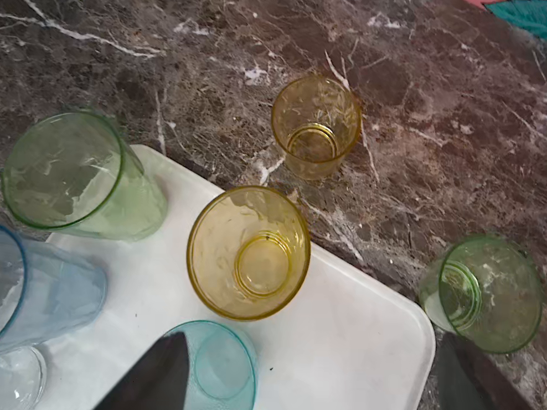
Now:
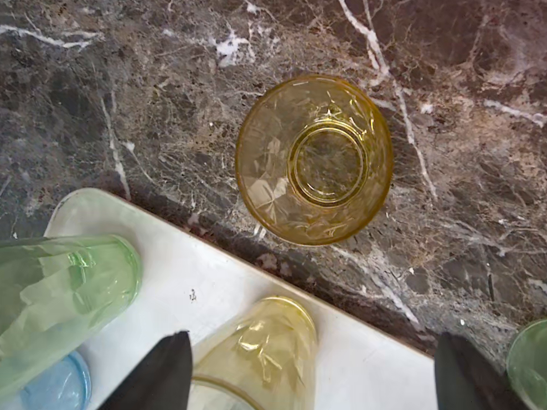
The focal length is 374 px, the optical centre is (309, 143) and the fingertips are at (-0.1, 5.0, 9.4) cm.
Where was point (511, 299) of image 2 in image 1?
[422, 248]
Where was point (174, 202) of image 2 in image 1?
[199, 165]
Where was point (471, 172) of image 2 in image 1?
[400, 168]
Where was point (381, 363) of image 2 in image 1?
[336, 285]
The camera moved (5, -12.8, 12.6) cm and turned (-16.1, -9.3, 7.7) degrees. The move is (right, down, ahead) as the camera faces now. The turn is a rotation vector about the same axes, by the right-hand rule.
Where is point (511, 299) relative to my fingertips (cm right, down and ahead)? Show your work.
Match in image 1: (422, 248)
Lens distortion: small
Corrected for the turn = (422, 248) rotated by (16.1, 9.3, -7.7) degrees = (494, 123)
Shift in y = 123 − 299 = -176 px
Pixels from centre = 123 − 143 = -20 px
Depth = (focal length × move down − pixels from centre × move ahead) ÷ shift = (374 × (-12.8) − (-20) × 12.6) ÷ (-176) = (-4787.2 − (-252)) ÷ (-176) = -4535.2 ÷ (-176) = 25.8 cm
Right of the camera ≈ 13.9 cm
Down from the camera ≈ 10.0 cm
Offset = (right, down, depth) − fingertips = (13.9, 10.0, 25.8) − (-0.1, 5.0, 9.4) = (14.0, 5.0, 16.4) cm
Between the fingers? no
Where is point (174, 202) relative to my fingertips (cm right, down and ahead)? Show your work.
Match in image 1: (199, 165)
Lens distortion: small
Corrected for the turn = (199, 165) rotated by (16.1, 9.3, -7.7) degrees = (258, 70)
Shift in y = 70 − 202 = -132 px
Pixels from centre = 70 − 143 = -73 px
Depth = (focal length × move down − pixels from centre × move ahead) ÷ shift = (374 × (-12.8) − (-73) × 12.6) ÷ (-132) = (-4787.2 − (-919.8)) ÷ (-132) = -3867.4 ÷ (-132) = 29.3 cm
Right of the camera ≈ -10.6 cm
Down from the camera ≈ 4.3 cm
Offset = (right, down, depth) − fingertips = (-10.6, 4.3, 29.3) − (-0.1, 5.0, 9.4) = (-10.5, -0.7, 19.9) cm
Between the fingers? no
